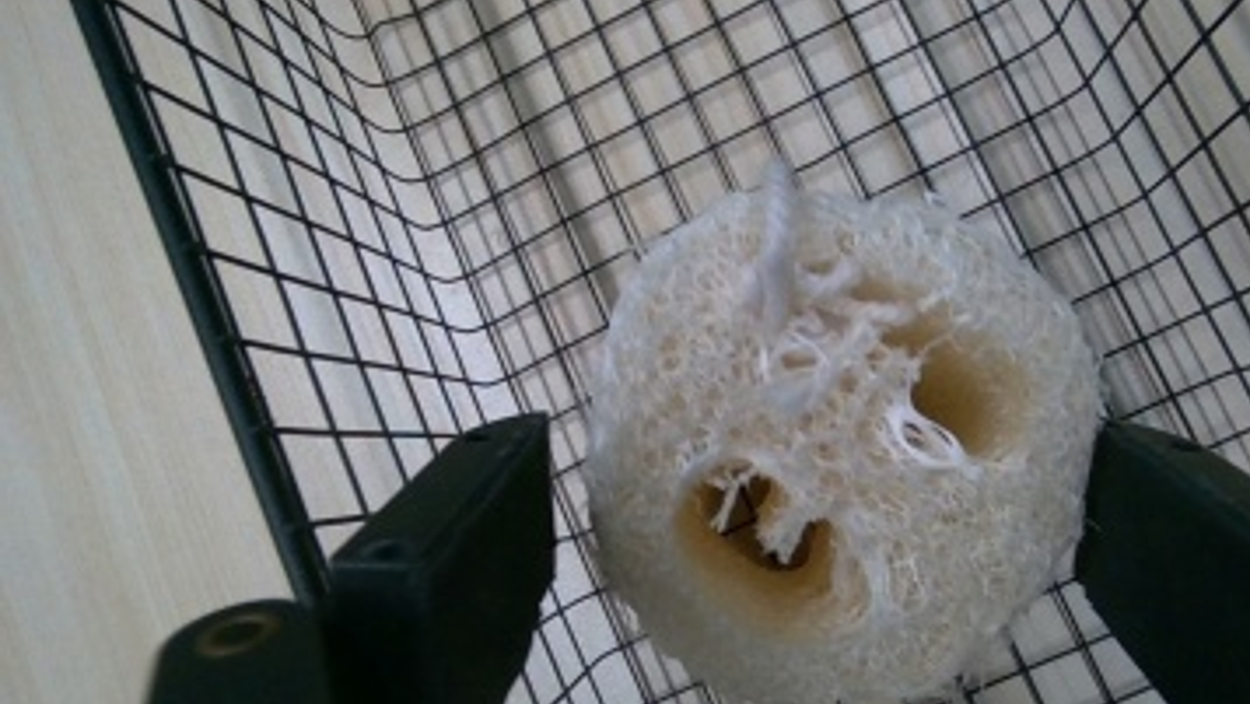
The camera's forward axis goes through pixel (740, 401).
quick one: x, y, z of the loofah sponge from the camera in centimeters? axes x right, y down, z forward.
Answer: (1.0, 0.1, 7.7)
